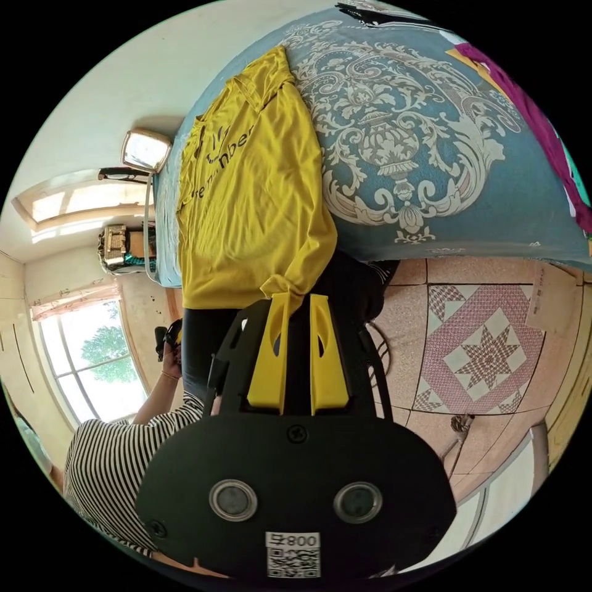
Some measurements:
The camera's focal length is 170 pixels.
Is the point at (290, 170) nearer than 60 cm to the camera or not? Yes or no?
yes
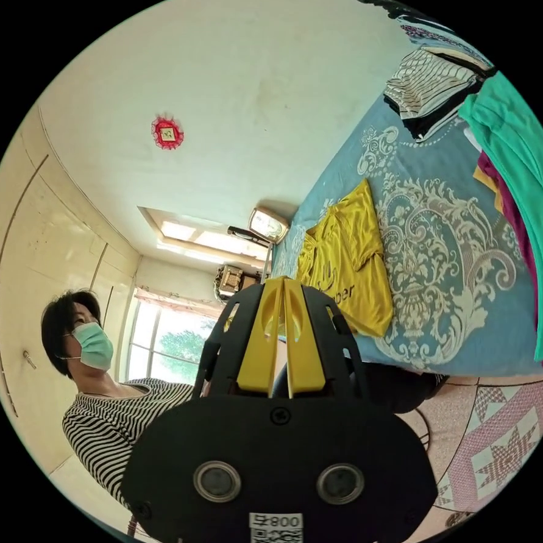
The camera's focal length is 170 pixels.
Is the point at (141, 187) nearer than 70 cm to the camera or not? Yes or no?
no
